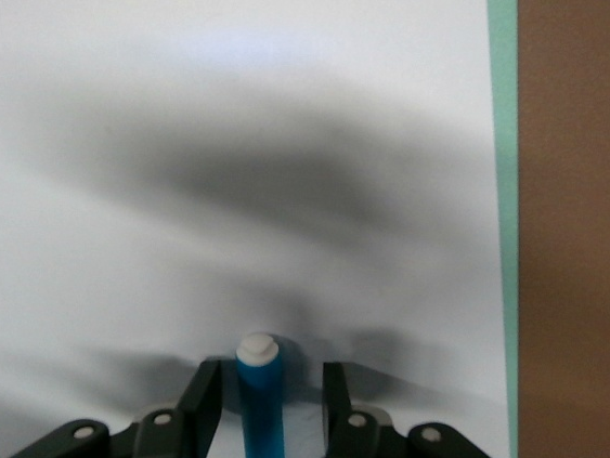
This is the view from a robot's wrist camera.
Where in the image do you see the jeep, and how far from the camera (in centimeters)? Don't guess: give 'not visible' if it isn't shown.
not visible
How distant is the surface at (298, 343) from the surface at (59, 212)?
Around 9.8 cm
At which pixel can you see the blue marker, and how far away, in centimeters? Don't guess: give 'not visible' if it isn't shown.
(260, 418), 15.3 cm
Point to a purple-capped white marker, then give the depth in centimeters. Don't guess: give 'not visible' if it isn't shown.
not visible
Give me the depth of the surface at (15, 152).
Around 14.0 cm
